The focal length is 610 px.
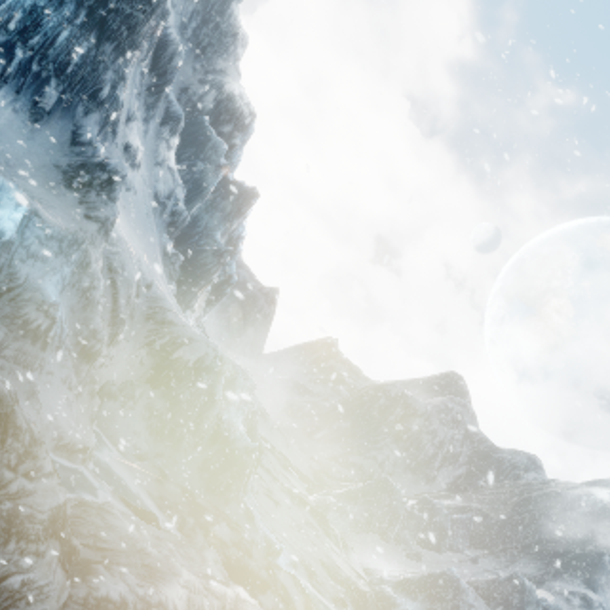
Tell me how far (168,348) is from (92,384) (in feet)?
15.0

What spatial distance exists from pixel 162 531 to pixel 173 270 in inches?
786

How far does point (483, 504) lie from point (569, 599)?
16.0 m

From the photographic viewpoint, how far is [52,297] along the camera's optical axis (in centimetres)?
1863

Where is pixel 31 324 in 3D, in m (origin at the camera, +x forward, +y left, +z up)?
(17.40, 7.68, -0.66)

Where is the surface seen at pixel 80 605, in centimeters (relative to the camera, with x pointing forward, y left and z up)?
(1011, 390, -526)

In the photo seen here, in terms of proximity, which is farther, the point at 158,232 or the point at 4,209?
the point at 158,232

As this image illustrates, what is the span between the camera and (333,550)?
44481 millimetres

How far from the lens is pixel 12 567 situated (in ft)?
30.3

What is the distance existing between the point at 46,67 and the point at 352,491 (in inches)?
1918

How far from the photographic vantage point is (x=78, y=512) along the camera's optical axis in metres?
14.2

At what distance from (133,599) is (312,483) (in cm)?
6585

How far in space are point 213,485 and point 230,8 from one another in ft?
116

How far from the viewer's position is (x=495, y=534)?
2667 inches

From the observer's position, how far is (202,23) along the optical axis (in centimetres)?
4503

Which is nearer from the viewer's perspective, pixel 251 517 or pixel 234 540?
pixel 234 540

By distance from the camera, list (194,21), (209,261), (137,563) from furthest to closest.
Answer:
(194,21) → (209,261) → (137,563)

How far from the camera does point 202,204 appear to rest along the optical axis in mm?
42810

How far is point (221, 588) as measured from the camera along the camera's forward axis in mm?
14625

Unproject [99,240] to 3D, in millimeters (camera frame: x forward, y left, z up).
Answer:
(23759, 7745, 2264)

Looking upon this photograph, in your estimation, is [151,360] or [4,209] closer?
[4,209]

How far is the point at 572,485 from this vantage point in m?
76.4

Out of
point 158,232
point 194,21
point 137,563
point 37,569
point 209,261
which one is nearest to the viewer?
point 37,569
